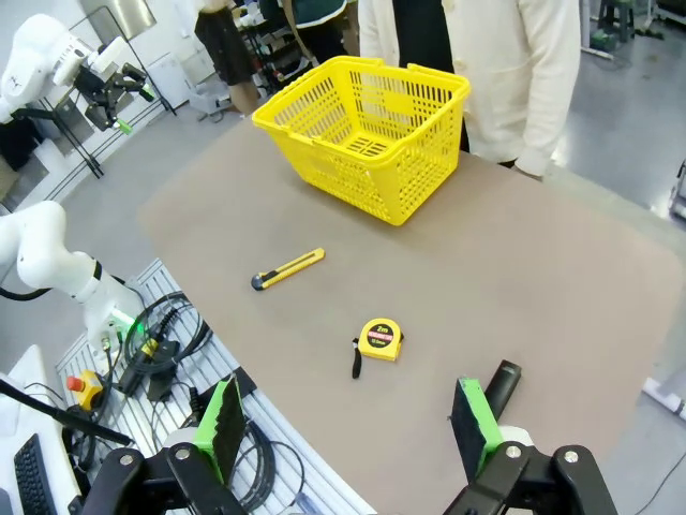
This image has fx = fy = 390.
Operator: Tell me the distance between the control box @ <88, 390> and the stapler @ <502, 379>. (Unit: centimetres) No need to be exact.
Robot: 91 cm or so.
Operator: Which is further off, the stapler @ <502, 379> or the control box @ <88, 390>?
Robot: The control box is more distant.
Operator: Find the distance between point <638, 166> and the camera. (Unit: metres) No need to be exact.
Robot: 1.70 m, roughly.
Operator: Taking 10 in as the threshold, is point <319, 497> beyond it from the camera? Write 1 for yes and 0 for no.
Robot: 1
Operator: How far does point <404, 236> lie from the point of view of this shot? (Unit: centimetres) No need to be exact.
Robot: I'd say 67 cm.
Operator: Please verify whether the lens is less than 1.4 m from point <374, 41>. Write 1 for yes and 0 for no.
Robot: 1
